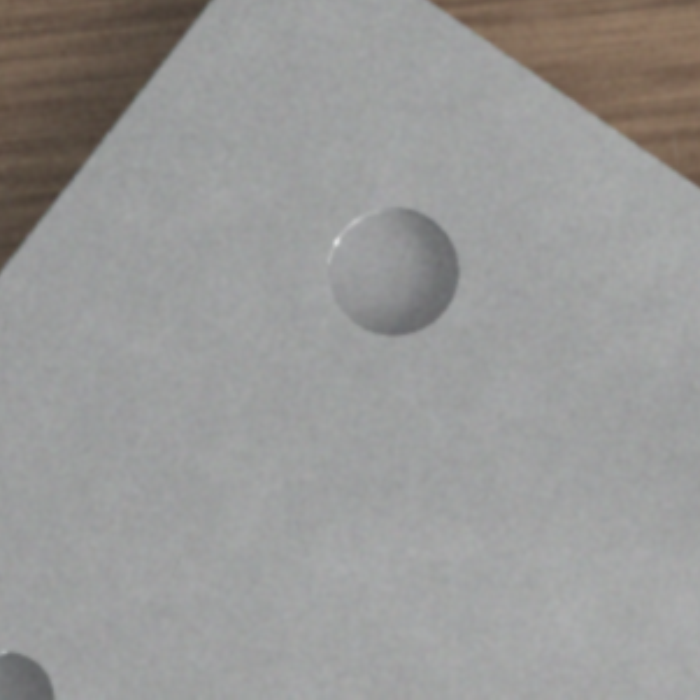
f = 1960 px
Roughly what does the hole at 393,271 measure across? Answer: approximately 0.02 meters
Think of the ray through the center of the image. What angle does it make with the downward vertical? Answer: approximately 8 degrees
